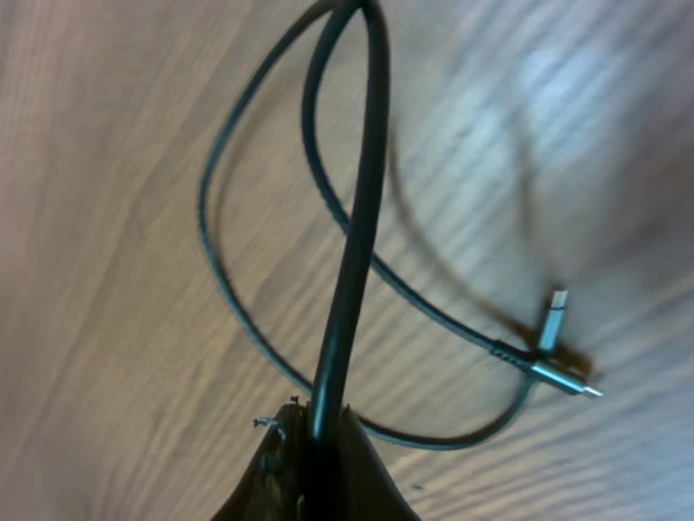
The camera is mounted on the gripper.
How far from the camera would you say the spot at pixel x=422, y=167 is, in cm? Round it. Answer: Somewhere near 20 centimeters.
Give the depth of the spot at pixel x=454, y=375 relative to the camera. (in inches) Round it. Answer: Somewhere near 9 inches.
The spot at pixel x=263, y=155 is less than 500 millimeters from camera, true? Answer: yep
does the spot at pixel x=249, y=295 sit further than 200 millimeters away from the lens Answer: yep
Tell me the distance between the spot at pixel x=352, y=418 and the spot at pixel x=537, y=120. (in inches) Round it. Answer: Estimated: 6 inches.
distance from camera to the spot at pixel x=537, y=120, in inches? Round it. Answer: Looks like 7 inches.
